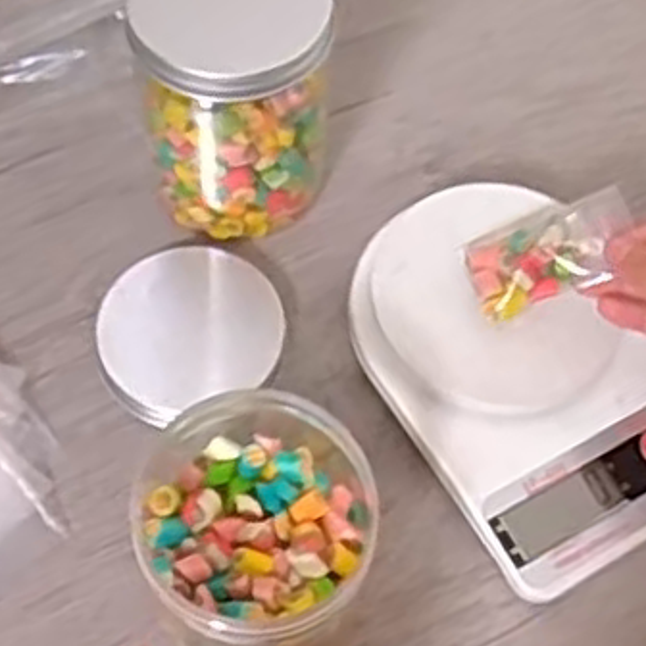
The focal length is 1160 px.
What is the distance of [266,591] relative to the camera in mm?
429

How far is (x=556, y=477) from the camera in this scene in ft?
1.679

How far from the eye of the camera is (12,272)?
0.580 meters

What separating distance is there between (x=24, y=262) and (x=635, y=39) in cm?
36.6

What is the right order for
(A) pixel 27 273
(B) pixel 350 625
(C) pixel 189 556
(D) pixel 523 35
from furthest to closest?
(D) pixel 523 35 > (A) pixel 27 273 > (B) pixel 350 625 > (C) pixel 189 556

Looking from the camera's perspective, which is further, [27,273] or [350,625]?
[27,273]

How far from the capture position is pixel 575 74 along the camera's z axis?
653 millimetres

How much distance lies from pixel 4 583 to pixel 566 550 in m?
0.240

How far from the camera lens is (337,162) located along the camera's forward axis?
1.996ft

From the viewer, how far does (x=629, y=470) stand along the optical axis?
1.705 feet

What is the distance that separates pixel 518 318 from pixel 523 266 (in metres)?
0.028

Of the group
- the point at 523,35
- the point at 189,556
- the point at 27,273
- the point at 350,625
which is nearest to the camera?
the point at 189,556

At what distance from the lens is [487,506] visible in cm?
50.3

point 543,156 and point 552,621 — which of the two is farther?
point 543,156

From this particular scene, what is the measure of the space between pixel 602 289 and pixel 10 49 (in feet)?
1.058

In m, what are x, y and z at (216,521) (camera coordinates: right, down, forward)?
(-0.041, 0.077, 0.450)

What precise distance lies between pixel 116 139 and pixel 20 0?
0.086 metres

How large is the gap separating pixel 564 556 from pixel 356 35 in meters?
0.317

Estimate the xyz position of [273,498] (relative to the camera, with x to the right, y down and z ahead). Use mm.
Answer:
(-19, 68, 454)

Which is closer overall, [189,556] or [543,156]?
[189,556]

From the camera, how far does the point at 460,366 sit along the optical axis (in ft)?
1.717

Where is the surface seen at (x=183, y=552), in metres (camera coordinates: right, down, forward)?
(-0.054, 0.088, 0.447)

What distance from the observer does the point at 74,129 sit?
61.8 cm
